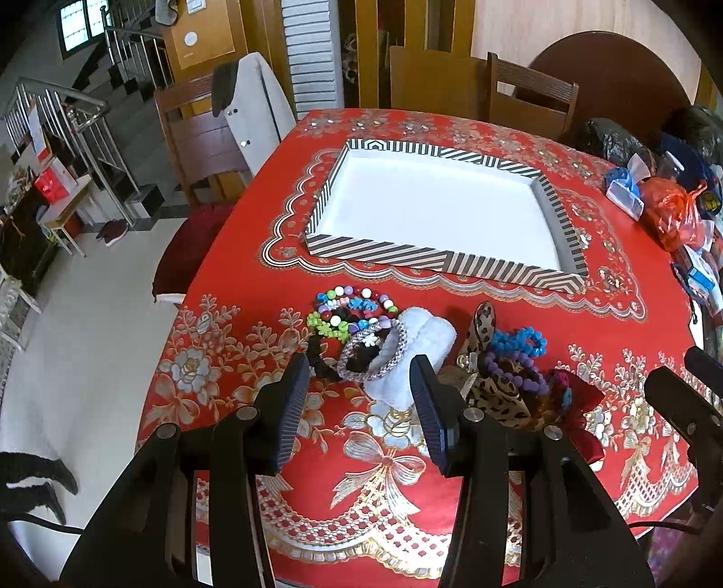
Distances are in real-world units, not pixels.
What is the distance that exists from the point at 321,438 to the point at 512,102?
3.598 ft

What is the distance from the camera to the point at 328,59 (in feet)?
2.571

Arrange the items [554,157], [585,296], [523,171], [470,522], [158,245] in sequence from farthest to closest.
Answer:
[158,245] → [554,157] → [523,171] → [585,296] → [470,522]

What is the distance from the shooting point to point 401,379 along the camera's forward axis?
19.6 cm

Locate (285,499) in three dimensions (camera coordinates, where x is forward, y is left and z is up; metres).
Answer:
(0.177, 0.059, -0.165)

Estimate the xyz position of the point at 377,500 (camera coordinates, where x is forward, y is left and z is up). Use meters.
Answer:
(0.176, -0.015, -0.161)

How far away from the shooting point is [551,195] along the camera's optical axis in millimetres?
329

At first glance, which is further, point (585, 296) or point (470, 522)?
point (585, 296)

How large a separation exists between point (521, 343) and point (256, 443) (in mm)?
246

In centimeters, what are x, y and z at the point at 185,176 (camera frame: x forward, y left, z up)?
(81.6, 63.6, 43.9)

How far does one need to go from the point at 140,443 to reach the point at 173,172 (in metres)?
2.420

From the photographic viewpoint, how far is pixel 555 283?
0.259m

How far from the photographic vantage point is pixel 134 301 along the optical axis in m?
1.210

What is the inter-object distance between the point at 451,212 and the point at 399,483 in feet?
1.040

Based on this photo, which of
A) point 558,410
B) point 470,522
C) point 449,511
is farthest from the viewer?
point 558,410

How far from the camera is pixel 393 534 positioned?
159 mm

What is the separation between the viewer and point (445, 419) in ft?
0.249

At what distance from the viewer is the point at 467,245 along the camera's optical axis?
1.019 feet

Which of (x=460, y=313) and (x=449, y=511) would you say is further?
(x=460, y=313)

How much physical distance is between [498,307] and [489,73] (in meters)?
0.910

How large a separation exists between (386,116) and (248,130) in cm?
47.8

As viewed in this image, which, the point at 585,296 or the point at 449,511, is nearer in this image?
the point at 449,511

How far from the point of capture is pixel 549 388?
0.210 metres
